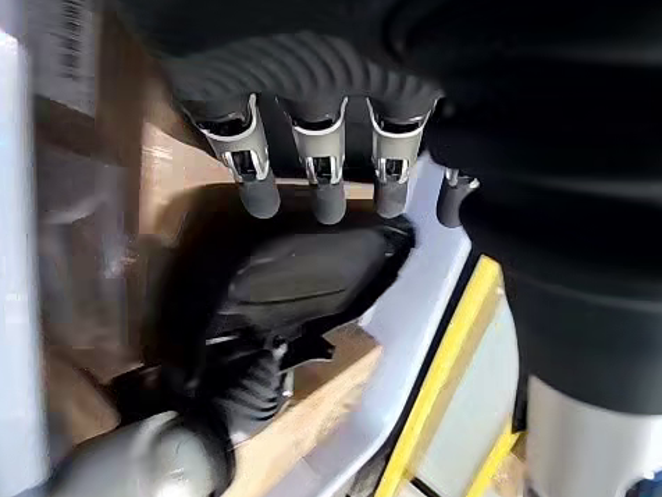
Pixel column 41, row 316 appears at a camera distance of 32.0 cm.
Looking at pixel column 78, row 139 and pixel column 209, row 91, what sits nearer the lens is pixel column 209, row 91.
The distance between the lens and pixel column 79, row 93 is 27.4 cm.
